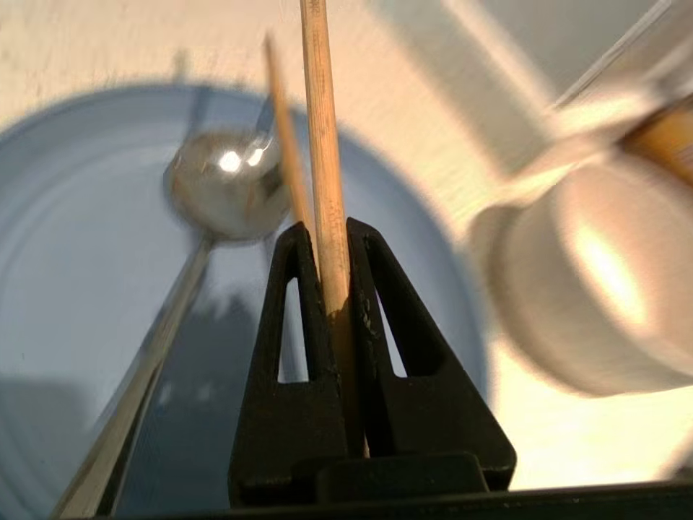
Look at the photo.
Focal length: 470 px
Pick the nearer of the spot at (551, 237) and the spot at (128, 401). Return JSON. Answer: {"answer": "spot at (128, 401)"}
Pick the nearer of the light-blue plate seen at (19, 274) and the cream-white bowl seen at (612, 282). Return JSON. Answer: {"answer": "light-blue plate"}
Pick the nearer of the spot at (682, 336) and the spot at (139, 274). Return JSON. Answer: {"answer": "spot at (139, 274)"}
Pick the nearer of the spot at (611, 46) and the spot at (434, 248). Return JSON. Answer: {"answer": "spot at (434, 248)"}
